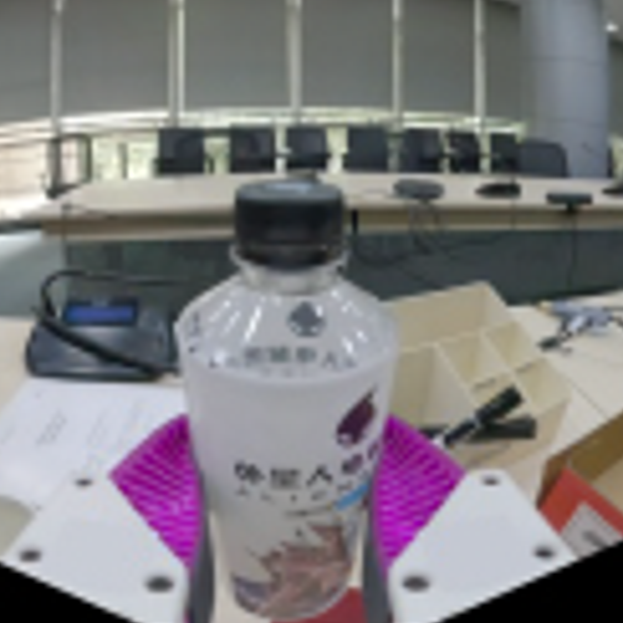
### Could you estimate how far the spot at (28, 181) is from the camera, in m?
Around 4.158 m

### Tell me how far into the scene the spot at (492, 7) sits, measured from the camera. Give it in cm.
Around 490.0 cm

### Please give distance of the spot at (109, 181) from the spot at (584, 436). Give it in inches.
Around 100.4 in

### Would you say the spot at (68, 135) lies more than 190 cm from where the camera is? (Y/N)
Y

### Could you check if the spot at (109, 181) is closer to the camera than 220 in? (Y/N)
Y

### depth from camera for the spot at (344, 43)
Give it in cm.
Around 463.6 cm

